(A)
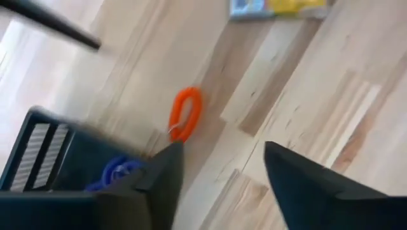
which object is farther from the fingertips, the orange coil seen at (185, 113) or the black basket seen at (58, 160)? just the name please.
black basket

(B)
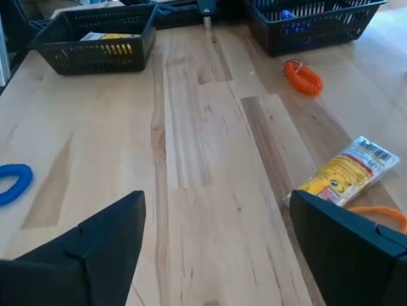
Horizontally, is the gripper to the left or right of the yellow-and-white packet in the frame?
left

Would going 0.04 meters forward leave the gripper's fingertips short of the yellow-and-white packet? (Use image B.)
yes

